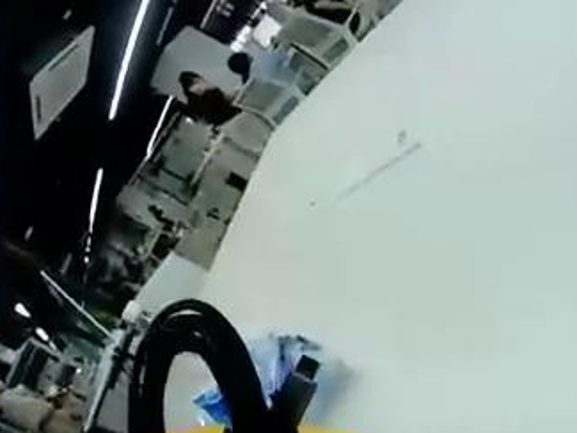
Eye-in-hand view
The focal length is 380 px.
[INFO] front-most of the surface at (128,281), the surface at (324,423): The surface at (324,423)
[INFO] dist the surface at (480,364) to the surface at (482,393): 1.9 cm
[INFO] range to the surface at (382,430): 23.2 cm
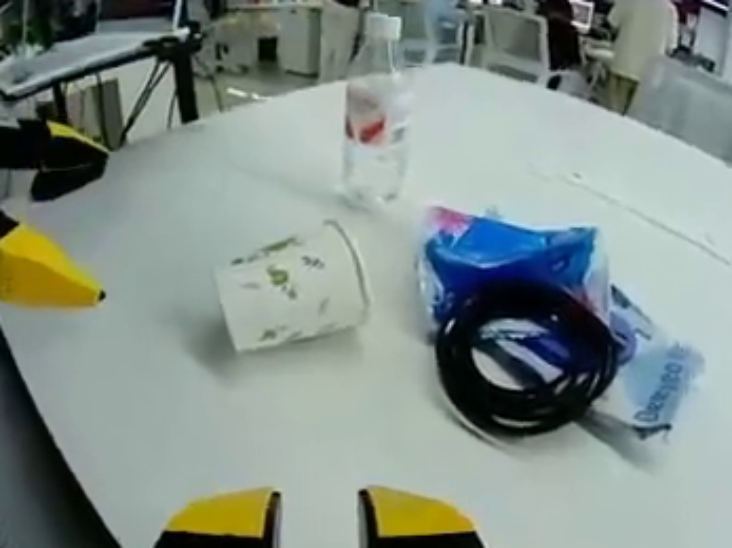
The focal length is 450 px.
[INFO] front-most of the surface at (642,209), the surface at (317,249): The surface at (317,249)
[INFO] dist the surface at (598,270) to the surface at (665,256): 19.5 cm
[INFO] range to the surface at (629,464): 21.2 cm
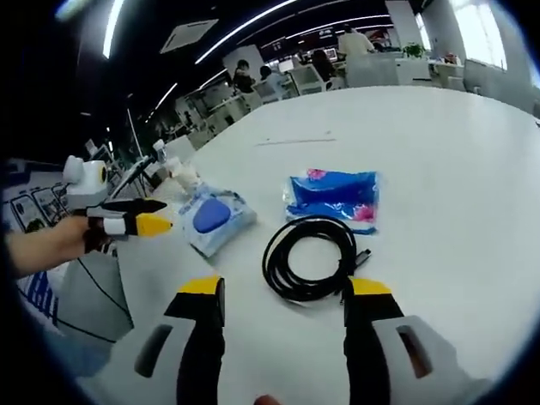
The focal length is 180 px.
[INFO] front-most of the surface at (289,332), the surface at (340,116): The surface at (289,332)
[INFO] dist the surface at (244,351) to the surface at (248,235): 17.0 cm
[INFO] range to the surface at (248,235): 27.4 cm
